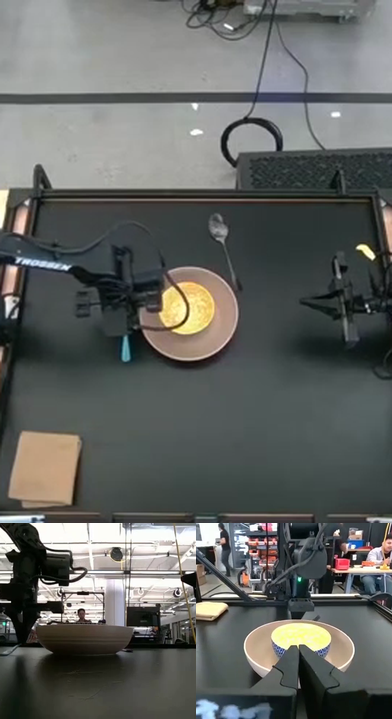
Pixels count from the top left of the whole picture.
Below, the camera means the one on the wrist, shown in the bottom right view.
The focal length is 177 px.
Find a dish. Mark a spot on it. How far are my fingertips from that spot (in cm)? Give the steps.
Where the fingertips would meet: pixel (297, 652), depth ~ 10.9 cm
Dish: pixel (301, 636), depth ~ 35.0 cm
Ahead = object depth - fingertip depth = 35.0 - 10.9 = 24.1 cm
Right of the fingertips ~ 3.3 cm
Down from the fingertips ~ 1.0 cm
Total distance = sqrt(ahead**2 + right**2 + down**2) = sqrt(24.1**2 + 3.3**2 + 1.0**2) = 24.3 cm
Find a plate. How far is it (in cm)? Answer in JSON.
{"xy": [339, 645], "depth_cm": 36.6}
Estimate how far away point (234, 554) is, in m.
4.58
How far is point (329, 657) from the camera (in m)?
0.36
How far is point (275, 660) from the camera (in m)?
0.37
